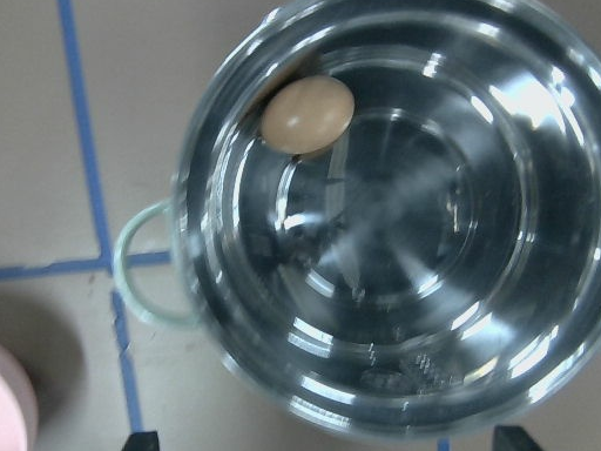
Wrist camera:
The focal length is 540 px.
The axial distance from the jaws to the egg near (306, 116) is 7 inches.
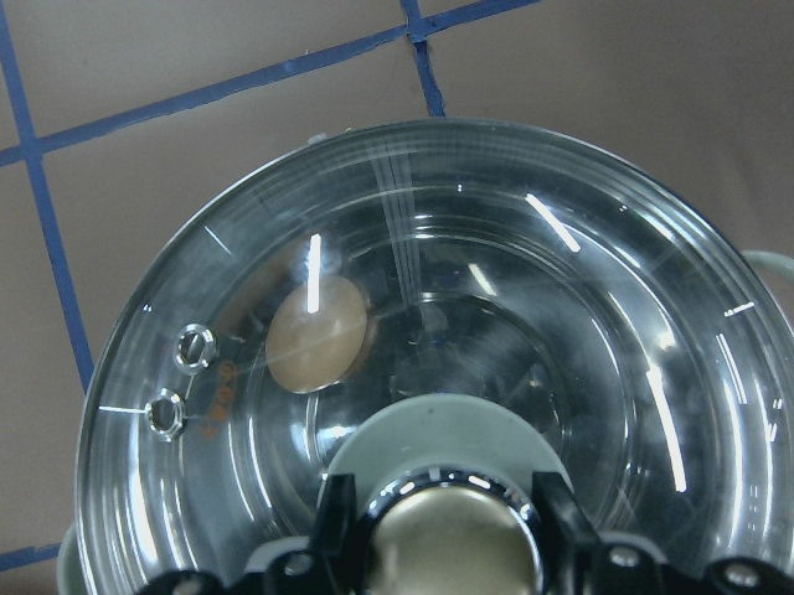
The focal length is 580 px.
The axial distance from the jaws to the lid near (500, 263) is 4 inches.
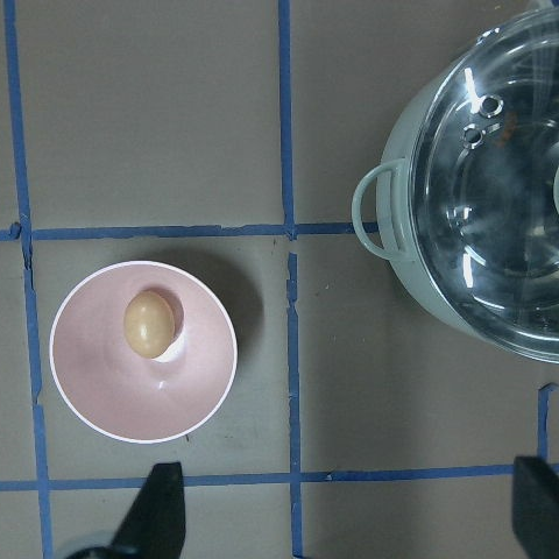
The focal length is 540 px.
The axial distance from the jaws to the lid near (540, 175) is 12 inches.
